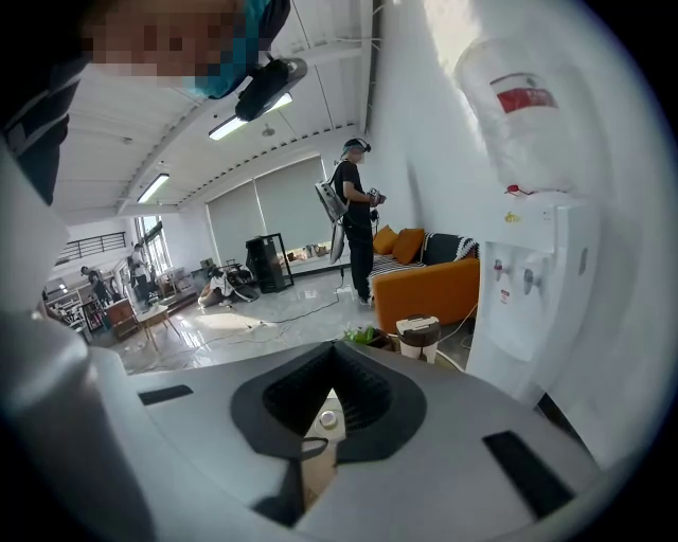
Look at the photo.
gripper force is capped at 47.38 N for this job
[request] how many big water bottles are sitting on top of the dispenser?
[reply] there's one big bottle on top of it.
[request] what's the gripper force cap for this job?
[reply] 47.38 N
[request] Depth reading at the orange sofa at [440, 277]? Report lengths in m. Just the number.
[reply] 0.85
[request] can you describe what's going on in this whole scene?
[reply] it's a bright indoor room with white walls, a shiny floor and long ceiling lights, seen through a wide fisheye lens with a grey and black gripper at the bottom. a person in dark clothes with a pack on their back stands by an orange sofa, and a white water dispenser is on the right. more people and tables are over on the left, and part of someone with a blurred face is at the top.
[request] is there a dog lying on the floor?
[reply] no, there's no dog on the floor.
